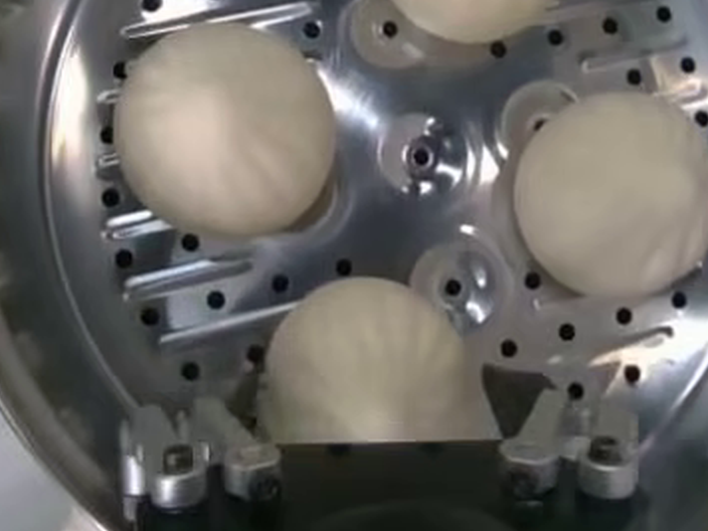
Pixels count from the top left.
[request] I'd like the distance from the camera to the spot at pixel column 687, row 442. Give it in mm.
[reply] Roughly 237 mm from the viewpoint.
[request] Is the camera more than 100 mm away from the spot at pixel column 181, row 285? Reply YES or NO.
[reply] YES
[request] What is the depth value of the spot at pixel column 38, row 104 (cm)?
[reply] That's 22.5 cm.
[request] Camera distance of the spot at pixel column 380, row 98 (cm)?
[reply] About 25.2 cm.
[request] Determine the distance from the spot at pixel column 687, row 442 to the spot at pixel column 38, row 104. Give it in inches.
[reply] That's roughly 10.2 in.
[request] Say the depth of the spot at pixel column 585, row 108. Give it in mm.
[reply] About 232 mm.
